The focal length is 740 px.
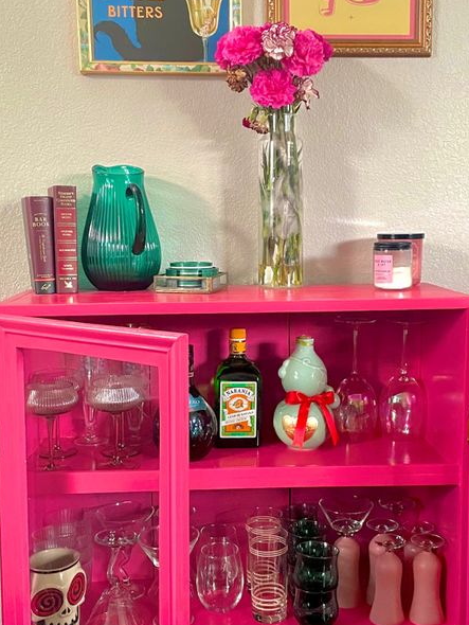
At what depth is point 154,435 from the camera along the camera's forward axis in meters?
1.31

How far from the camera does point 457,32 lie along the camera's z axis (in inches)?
65.0

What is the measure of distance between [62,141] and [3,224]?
23 centimetres

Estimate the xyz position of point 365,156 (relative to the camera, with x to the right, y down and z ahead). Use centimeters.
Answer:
(30, -36, 169)

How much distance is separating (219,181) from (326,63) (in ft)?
1.17

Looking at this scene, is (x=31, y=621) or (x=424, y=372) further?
(x=424, y=372)

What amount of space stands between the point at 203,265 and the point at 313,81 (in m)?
0.51

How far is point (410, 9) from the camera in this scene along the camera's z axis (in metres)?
1.63

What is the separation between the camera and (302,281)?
5.25 ft

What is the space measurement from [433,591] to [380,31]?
1.21 metres

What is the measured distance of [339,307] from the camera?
4.46ft

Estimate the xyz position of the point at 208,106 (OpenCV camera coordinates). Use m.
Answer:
(-0.06, -0.46, 1.67)

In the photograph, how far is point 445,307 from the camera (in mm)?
1378

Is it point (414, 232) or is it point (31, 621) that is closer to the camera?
point (31, 621)

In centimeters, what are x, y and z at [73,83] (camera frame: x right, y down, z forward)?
(-35, -50, 165)

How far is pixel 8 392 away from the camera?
134cm

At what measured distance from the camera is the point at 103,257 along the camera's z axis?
5.05ft

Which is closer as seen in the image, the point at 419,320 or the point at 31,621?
the point at 31,621

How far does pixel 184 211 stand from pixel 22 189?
0.36 m

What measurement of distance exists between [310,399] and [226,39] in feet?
2.41

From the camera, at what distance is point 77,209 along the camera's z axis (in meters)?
1.69
